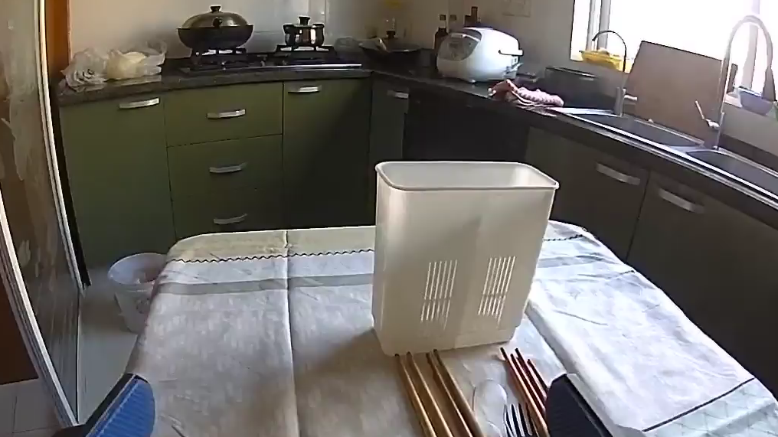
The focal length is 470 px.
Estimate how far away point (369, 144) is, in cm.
203.3
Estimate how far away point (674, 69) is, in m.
1.195
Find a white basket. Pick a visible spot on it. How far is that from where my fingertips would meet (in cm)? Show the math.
Where the fingertips would meet: at (347, 372), depth ≈ 13.1 cm
White basket: at (460, 229), depth ≈ 35.0 cm
Forward = object depth - fingertip depth = 35.0 - 13.1 = 21.9 cm
Right of the fingertips ≈ 8.5 cm
Down from the fingertips ≈ -5.0 cm
Total distance = sqrt(forward^2 + right^2 + down^2) = sqrt(21.9^2 + 8.5^2 + (-5.0)^2) = 24.0 cm
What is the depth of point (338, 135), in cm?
195.3
